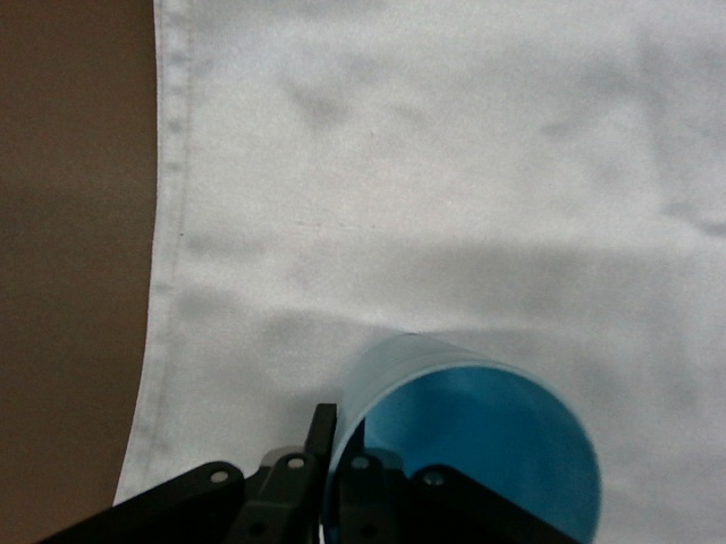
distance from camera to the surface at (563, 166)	196 mm
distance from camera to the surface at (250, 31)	177 mm
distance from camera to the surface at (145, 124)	188 mm
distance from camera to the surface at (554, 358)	203 mm
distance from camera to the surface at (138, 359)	196 mm
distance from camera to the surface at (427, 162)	193 mm
